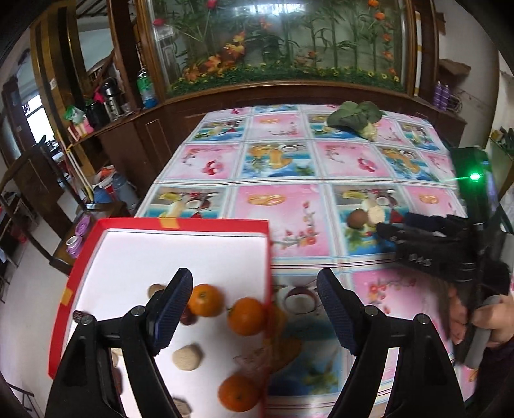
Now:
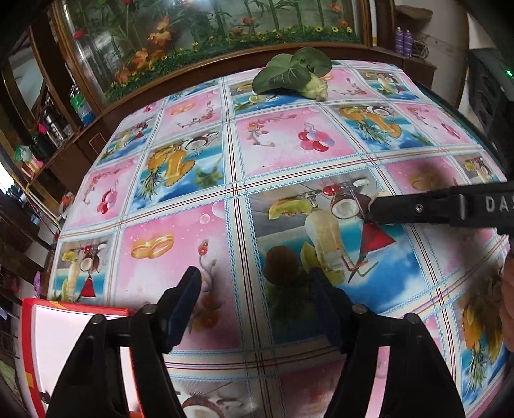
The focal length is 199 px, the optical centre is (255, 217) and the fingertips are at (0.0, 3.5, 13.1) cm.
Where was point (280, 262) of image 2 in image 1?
[356, 217]
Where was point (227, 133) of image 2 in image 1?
[312, 148]
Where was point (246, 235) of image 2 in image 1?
[331, 203]
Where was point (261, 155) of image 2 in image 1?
[336, 166]
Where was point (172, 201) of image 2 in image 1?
[279, 177]
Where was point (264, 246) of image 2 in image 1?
[341, 209]
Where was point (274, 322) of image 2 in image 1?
[348, 244]
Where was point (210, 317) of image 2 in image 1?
[312, 239]
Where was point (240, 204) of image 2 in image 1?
[327, 188]
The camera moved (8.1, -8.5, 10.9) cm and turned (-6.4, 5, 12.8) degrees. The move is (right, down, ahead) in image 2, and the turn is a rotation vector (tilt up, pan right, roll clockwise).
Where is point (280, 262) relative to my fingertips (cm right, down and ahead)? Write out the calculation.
Same point in image 1: (356, 217)
Lens distortion: small
Corrected for the turn = (356, 217) rotated by (6.4, -5, -12.8) degrees = (331, 175)
Parallax in y = 175 - 262 = -87 px
Pixels from centre = 175 - 217 = -42 px
Depth = (focal length * move down - pixels from centre * move ahead) / parallax = (199 * (-8.5) - (-42) * 10.9) / (-87) = (-1691.5 - (-457.8)) / (-87) = -1233.7 / (-87) = 14.2 cm
Right of the camera = (x - centre x) * depth / focal length = (280 - 255) * 14.2 / 199 = 1.8 cm
Down from the camera = (y - centre y) * depth / focal length = (262 - 217) * 14.2 / 199 = 3.2 cm
Offset = (right, down, depth) - fingertips = (1.8, 3.2, 14.2) - (0.0, 3.5, 13.1) = (1.8, -0.3, 1.1) cm
If I closed now, would that point be between the fingertips? maybe
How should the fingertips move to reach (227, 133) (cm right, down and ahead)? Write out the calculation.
Same point in image 1: (312, 148)
Lens distortion: too large to triangulate
Depth ≈ 24.9 cm
Right of the camera ≈ -3.7 cm
Down from the camera ≈ -11.3 cm
Offset = (right, down, depth) - fingertips = (-3.7, -11.3, 24.9) - (0.0, 3.5, 13.1) = (-3.7, -14.8, 11.8) cm
If I closed now, would that point be between the fingertips? no
